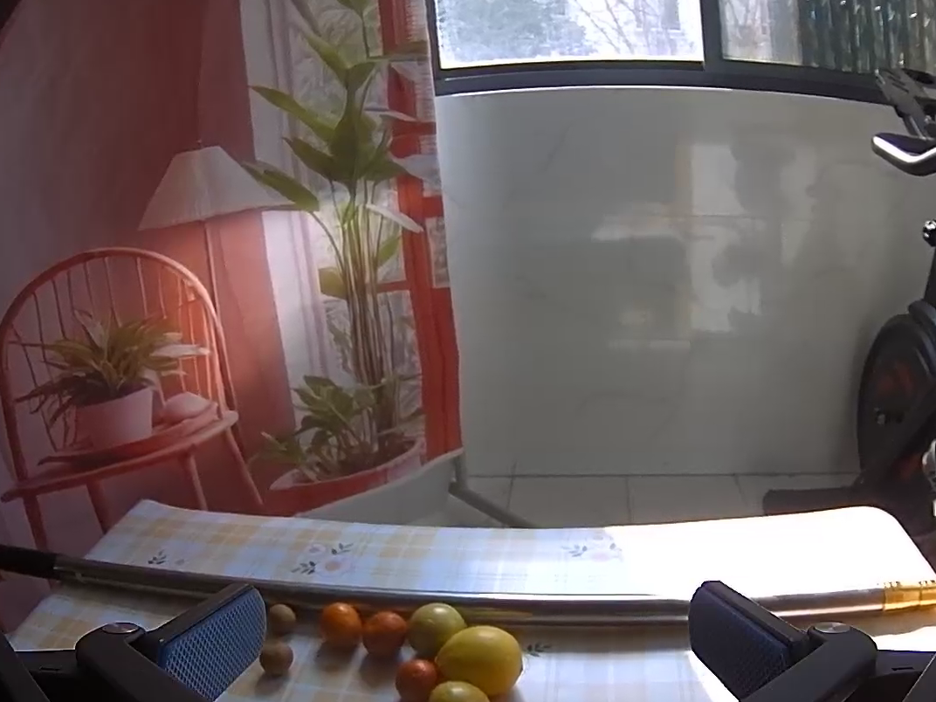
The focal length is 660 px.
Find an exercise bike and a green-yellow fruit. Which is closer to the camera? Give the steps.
Exercise bike: at (911, 365), depth ≈ 111.9 cm
Green-yellow fruit: at (485, 657), depth ≈ 46.5 cm
Comparison: 46.5 < 111.9
Closer to the camera: green-yellow fruit
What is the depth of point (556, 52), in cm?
141.5
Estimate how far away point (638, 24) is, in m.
1.341
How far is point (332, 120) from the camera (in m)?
1.079
